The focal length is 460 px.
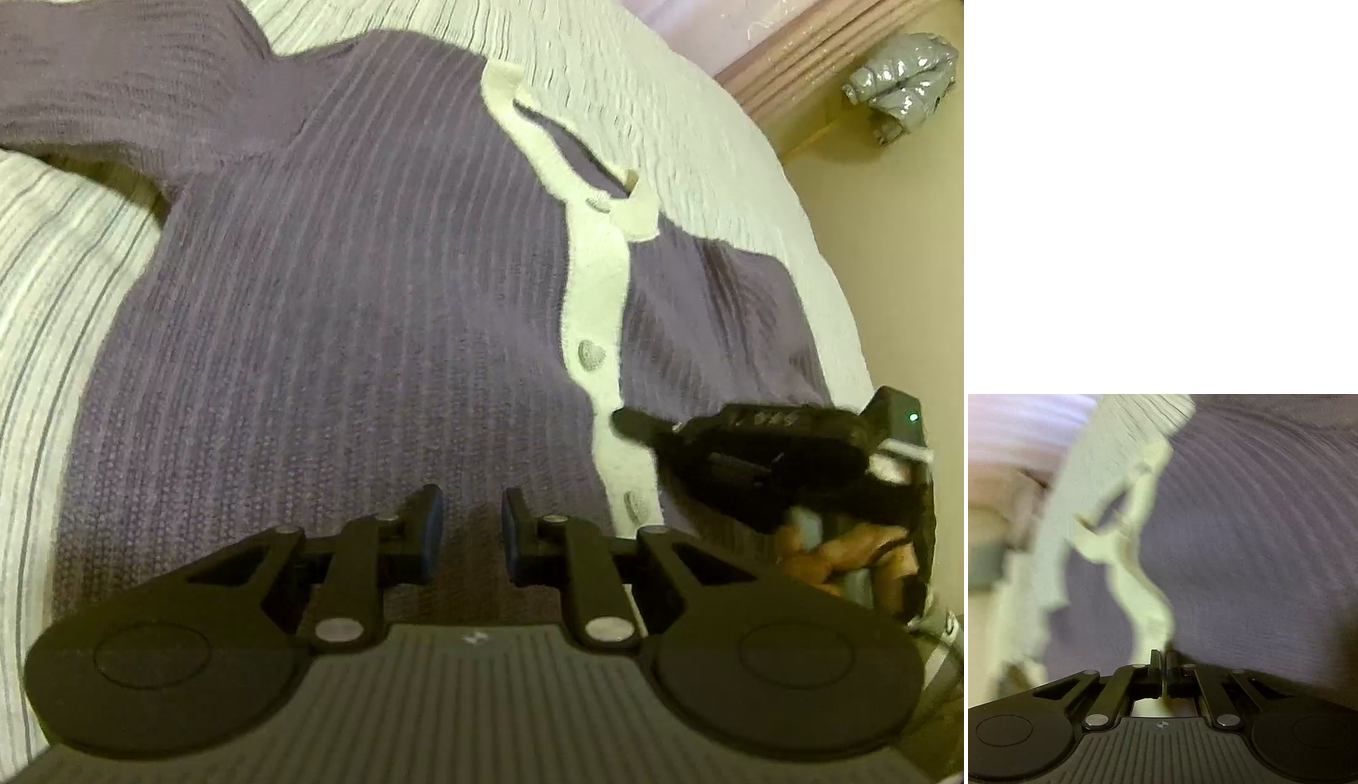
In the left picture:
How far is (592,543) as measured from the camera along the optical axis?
93 millimetres

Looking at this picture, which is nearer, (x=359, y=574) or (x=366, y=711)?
(x=366, y=711)

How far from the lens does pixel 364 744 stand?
0.134ft

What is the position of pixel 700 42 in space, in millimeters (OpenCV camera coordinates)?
(730, -1161, 1077)

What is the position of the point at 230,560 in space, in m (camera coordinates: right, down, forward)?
(-0.051, 0.034, 0.079)

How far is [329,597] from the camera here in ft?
0.229

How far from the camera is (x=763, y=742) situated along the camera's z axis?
3.5 cm

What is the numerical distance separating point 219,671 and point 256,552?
3.9cm

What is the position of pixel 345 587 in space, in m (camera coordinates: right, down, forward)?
(-0.024, 0.034, 0.073)

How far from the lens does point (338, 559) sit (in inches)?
3.28

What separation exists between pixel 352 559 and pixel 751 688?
0.073m

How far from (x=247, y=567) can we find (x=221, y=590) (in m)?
0.017

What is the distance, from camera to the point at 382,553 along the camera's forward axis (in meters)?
0.093

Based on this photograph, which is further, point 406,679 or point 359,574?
point 359,574

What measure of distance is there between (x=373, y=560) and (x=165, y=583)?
4.1 cm

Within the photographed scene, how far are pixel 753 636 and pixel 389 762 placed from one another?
54 mm

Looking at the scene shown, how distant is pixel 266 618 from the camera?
60 mm

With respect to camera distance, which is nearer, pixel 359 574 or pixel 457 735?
pixel 457 735

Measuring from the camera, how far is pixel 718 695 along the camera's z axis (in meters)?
0.044

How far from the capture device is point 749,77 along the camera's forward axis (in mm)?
1164

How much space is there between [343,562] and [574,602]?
4.3 centimetres
